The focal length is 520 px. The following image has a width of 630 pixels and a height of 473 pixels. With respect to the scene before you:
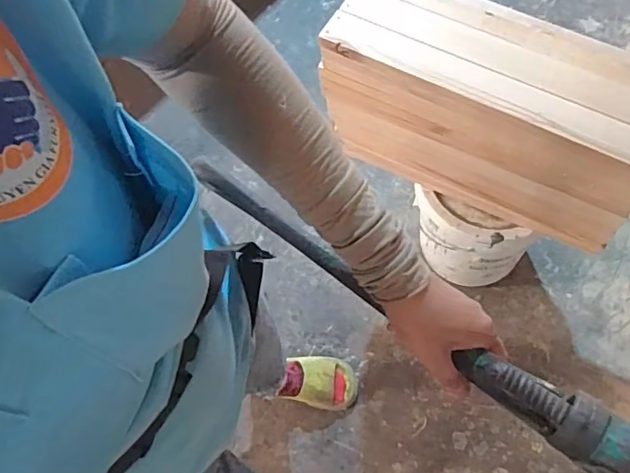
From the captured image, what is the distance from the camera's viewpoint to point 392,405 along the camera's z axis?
4.025ft

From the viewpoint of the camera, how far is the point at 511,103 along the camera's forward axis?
707 mm

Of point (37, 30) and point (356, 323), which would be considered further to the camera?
point (356, 323)

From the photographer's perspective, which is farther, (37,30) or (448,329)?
(448,329)

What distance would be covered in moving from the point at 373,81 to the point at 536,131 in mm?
261

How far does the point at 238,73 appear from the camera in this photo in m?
0.315

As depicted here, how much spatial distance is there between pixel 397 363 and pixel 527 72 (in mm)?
766

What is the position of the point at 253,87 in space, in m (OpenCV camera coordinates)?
(-0.034, -0.088, 0.319)

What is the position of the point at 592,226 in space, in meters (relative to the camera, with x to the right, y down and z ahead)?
(0.463, -0.017, 0.811)

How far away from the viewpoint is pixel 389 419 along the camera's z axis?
3.995 feet

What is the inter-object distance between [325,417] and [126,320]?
109.6 cm

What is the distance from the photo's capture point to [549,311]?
4.151 ft

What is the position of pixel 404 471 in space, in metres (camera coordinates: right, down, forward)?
(0.210, 0.534, 1.160)

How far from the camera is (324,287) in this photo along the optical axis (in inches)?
54.29

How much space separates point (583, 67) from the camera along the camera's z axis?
721 mm

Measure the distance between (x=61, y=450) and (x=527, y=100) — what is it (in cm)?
68.4

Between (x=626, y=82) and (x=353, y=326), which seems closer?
(x=626, y=82)

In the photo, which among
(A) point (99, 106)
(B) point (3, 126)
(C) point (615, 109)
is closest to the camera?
(B) point (3, 126)

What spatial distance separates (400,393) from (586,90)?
809mm

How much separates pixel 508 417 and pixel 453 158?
661 mm

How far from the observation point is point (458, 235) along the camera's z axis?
0.996 m

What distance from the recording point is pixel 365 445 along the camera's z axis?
120.2cm

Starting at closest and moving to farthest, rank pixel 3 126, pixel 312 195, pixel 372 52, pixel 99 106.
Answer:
pixel 3 126
pixel 99 106
pixel 312 195
pixel 372 52
